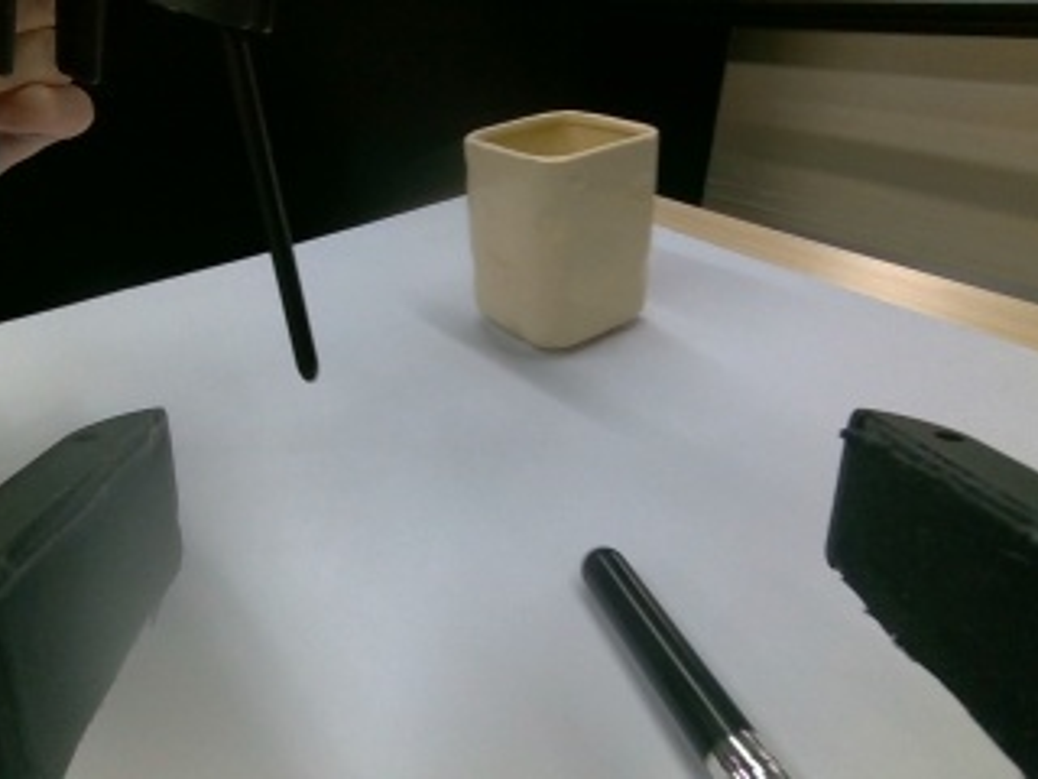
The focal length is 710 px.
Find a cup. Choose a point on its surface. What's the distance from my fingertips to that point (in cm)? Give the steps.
Where the fingertips would meet: pixel (495, 429), depth ≈ 11.2 cm
Cup: pixel (562, 163), depth ≈ 32.9 cm
Ahead = object depth − fingertip depth = 32.9 − 11.2 = 21.7 cm
Right of the fingertips ≈ 4.9 cm
Down from the fingertips ≈ -11.1 cm
Total distance = √(ahead² + right² + down²) = √(21.7² + 4.9² + (-11.1)²) = 24.9 cm
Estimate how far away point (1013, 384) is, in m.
0.33
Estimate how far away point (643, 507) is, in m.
0.28
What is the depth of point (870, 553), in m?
0.08
